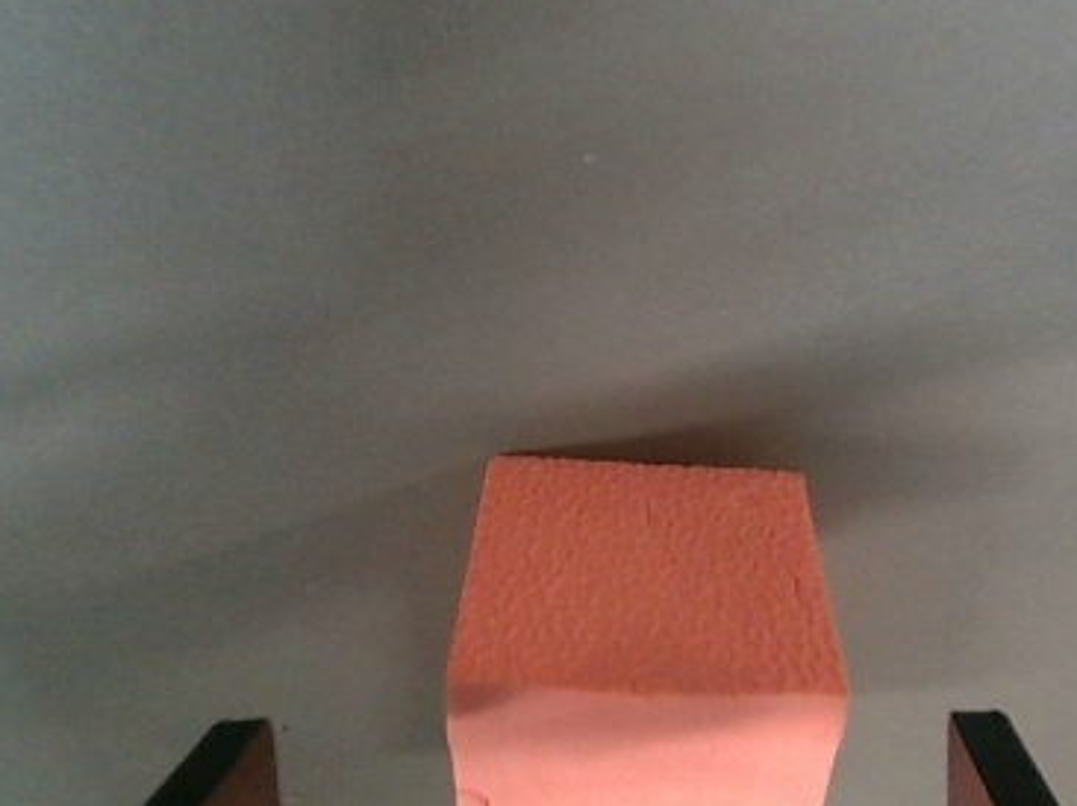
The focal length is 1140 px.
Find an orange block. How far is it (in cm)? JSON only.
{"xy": [645, 675], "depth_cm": 15.8}
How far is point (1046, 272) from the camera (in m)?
0.197
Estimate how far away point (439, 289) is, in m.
0.194
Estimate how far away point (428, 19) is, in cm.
17.3
